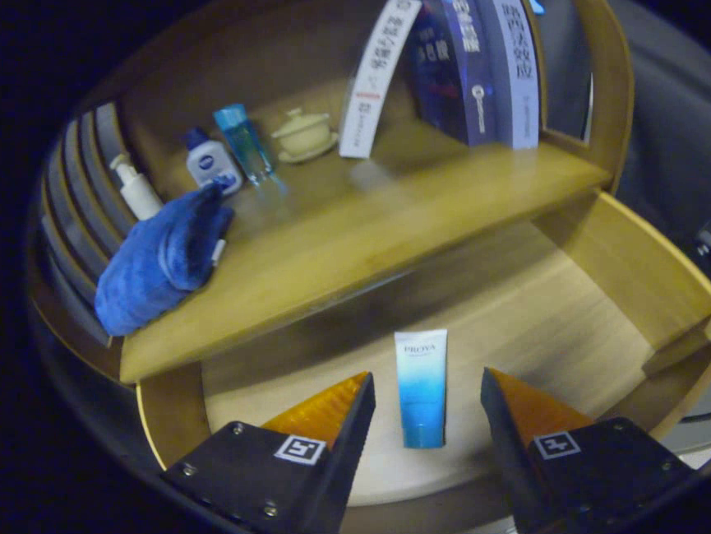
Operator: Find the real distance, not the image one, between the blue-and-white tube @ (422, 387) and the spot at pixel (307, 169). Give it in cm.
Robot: 30.9 cm
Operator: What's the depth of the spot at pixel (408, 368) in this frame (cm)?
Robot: 21.0 cm
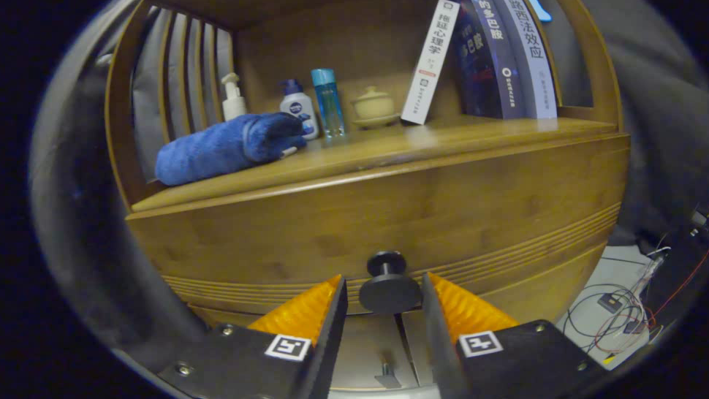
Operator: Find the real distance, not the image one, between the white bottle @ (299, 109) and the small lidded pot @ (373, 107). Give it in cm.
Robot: 14.1 cm
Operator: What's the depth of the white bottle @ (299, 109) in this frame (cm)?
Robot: 40.4 cm
